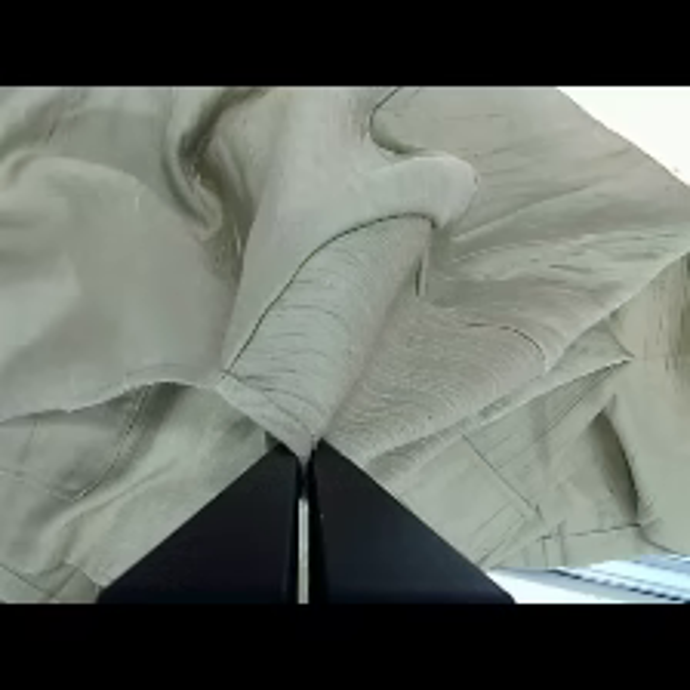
[INFO] the surface at (137, 281) z distance from camera: 335 millimeters
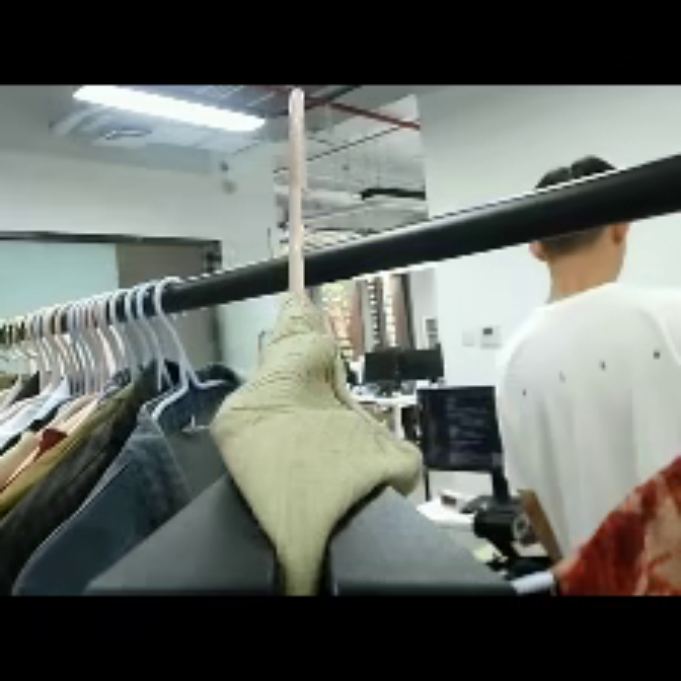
[INFO] the surface at (323, 180) z distance from camera: 5705 millimeters
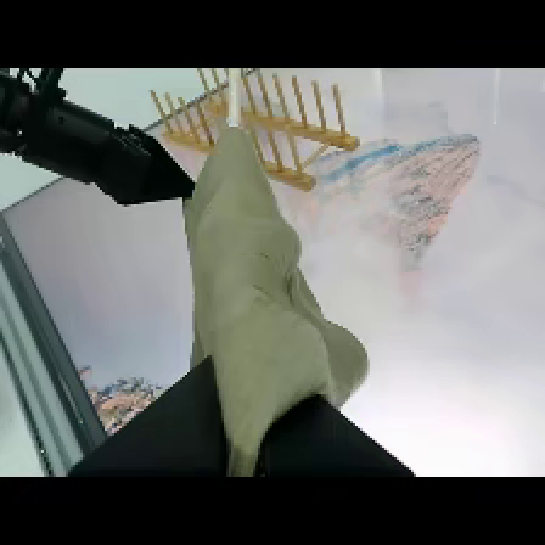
[INFO] the surface at (315, 237) z distance from camera: 721 millimeters
